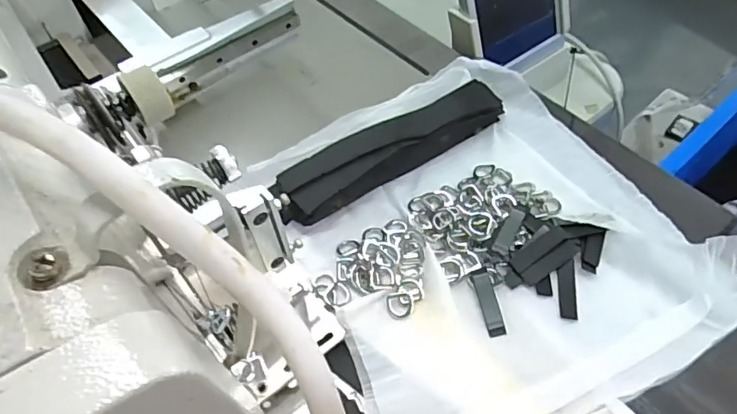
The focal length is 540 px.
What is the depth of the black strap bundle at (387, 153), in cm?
46.2
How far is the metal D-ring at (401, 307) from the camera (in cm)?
38.6
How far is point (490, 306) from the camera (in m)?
0.38
